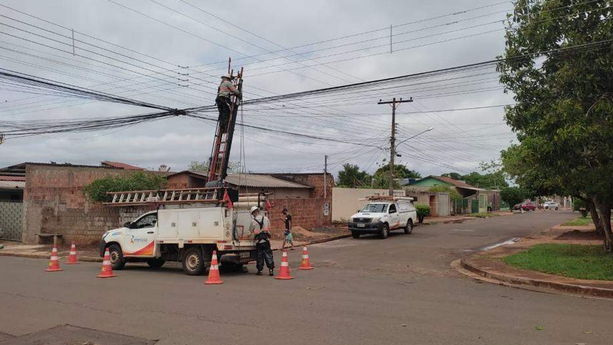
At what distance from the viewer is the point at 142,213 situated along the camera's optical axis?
69.0 ft

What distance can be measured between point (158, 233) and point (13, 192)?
21606 mm

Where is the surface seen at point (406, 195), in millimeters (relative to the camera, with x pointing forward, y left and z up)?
(37029, -7689, -1764)

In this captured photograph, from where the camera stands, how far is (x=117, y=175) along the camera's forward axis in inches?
876

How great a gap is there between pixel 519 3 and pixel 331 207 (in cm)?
1727

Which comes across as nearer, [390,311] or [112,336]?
[112,336]

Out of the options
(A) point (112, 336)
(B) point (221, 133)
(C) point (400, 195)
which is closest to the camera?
(A) point (112, 336)

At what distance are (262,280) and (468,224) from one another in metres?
25.6

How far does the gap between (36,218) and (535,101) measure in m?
22.2

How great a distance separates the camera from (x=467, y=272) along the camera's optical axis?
1273 centimetres

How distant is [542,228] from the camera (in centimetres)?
2861

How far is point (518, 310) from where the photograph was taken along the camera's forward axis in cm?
794

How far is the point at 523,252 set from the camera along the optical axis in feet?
51.0

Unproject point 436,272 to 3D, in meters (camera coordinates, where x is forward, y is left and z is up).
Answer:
(12.92, -3.50, -2.68)

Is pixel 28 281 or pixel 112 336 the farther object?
pixel 28 281

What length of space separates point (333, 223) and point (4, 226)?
715 inches

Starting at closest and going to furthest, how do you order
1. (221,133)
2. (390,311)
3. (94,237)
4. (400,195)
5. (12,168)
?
(390,311)
(221,133)
(94,237)
(12,168)
(400,195)

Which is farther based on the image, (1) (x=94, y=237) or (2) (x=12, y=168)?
(2) (x=12, y=168)

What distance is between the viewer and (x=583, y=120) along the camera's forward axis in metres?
11.6

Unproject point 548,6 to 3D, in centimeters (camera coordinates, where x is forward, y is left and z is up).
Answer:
(1311, -661, 453)

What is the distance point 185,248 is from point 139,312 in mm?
5432

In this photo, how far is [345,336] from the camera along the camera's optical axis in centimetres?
631

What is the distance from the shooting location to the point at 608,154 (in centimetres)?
1271
